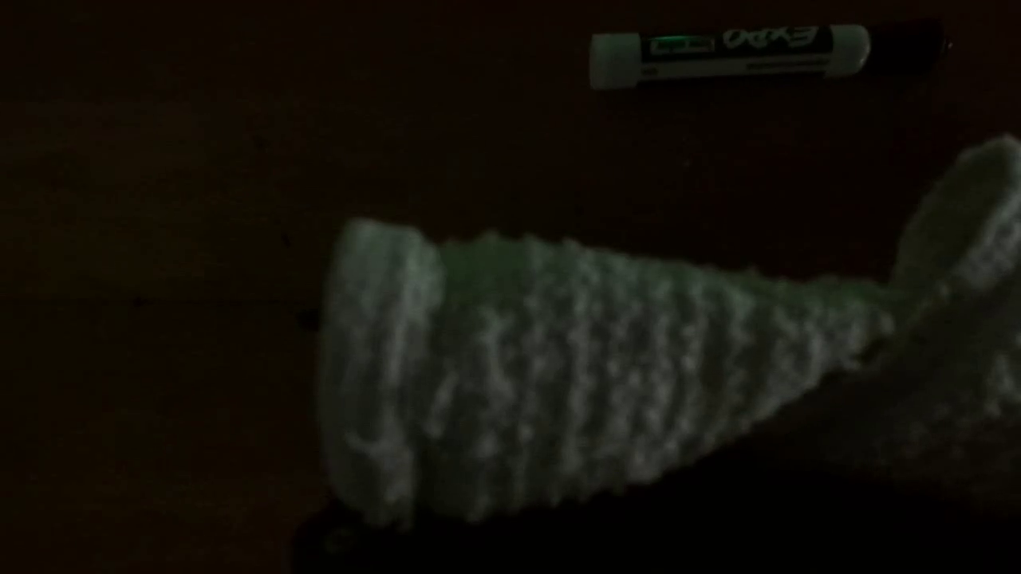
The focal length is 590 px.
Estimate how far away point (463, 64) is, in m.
0.216
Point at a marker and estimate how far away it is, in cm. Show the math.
Location: (734, 54)
Edge pixels: (589, 63), (949, 45)
Span in pixels = sqrt((949 - 589)^2 + (63 - 45)^2) = 360 px
Actual span ≈ 12.2 cm
Depth = focal length * actual span / span in pixels = 590 * 12.2 / 360 = 20.0 cm
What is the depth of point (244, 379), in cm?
23.8
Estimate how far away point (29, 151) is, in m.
0.228
